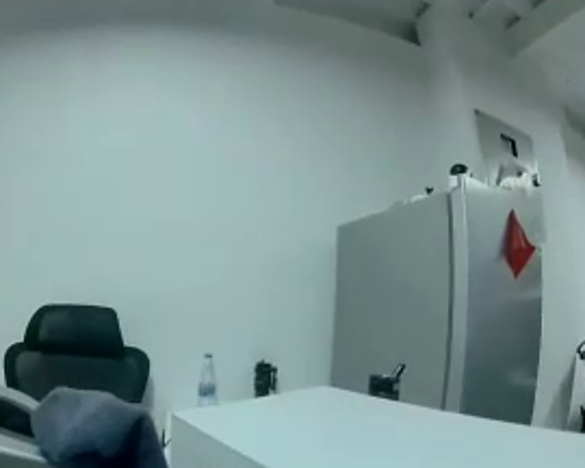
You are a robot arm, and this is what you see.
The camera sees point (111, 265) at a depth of 109.9 cm.
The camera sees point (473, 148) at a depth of 153.2 cm.
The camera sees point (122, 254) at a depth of 112.2 cm.
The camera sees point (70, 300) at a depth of 101.6 cm.
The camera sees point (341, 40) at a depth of 171.1 cm.
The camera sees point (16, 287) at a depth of 95.5 cm.
